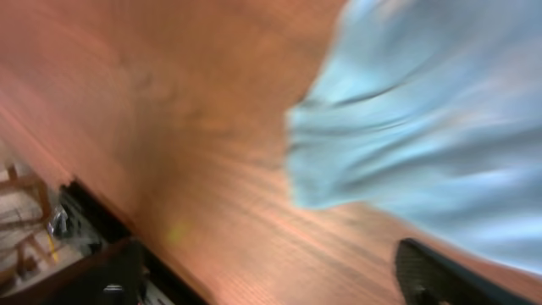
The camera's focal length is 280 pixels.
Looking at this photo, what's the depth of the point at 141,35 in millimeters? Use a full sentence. The z-distance from the camera to the point at 141,35 is 241 millimeters.
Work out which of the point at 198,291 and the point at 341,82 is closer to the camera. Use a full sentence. Of the point at 198,291 and the point at 341,82, nearest the camera position is the point at 341,82.
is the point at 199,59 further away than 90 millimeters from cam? yes
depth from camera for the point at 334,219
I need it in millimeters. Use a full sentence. By my estimate, the point at 334,219 is 205 millimeters from the camera.
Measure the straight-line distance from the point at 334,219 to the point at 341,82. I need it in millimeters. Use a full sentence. The segment joining the point at 334,219 and the point at 341,82 has a length of 99 millimeters.
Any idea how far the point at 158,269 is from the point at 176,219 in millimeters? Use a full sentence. The straight-line distance between the point at 158,269 and the point at 176,219 is 82 millimeters.
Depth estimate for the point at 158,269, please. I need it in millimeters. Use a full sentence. From where the picture was taken, the point at 158,269 is about 324 millimeters away.
